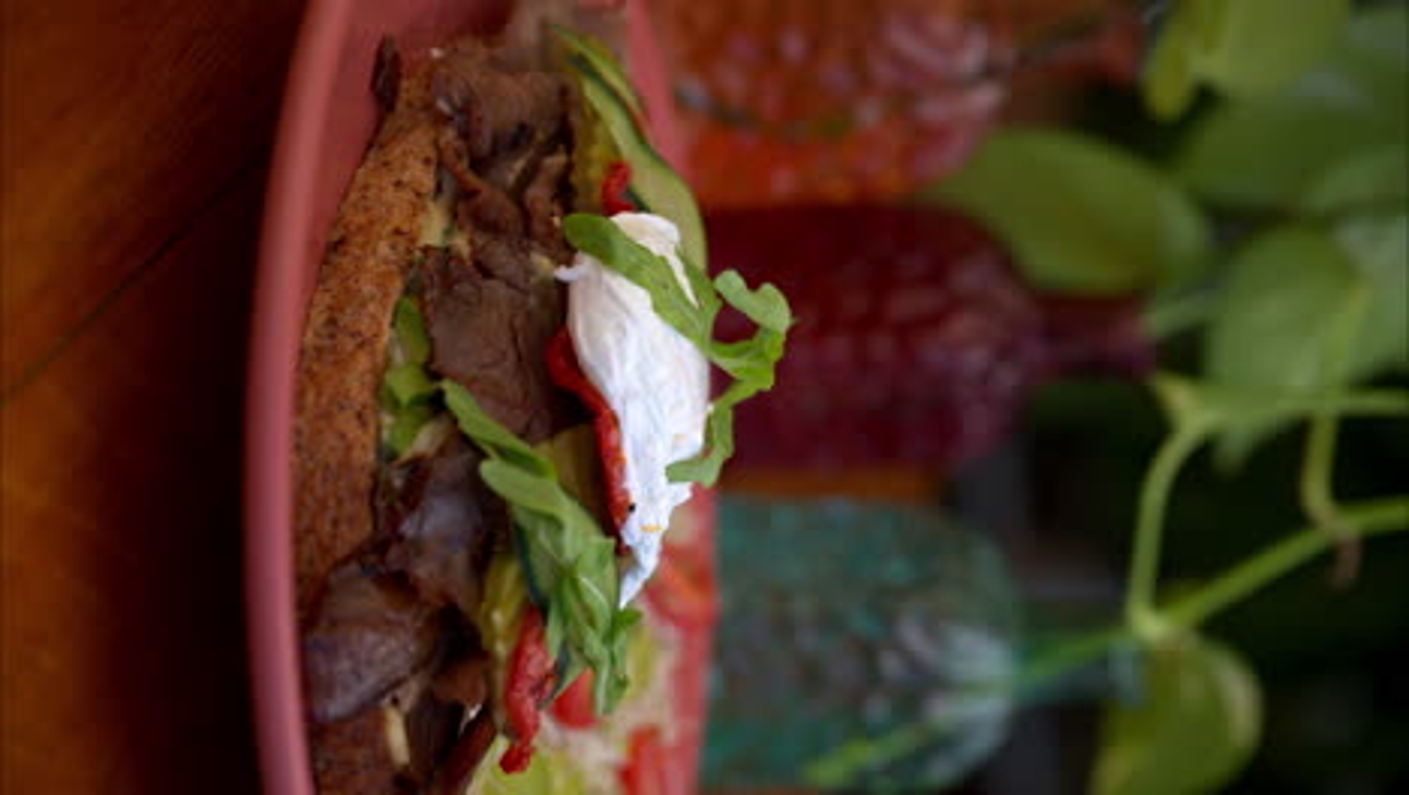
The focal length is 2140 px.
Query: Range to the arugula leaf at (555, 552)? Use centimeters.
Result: about 44.4 centimeters
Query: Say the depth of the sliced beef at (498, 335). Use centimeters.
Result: about 45.4 centimeters
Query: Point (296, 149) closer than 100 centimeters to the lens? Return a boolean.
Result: true
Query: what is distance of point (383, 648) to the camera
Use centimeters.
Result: about 42.6 centimeters
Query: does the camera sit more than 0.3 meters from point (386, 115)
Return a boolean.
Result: true
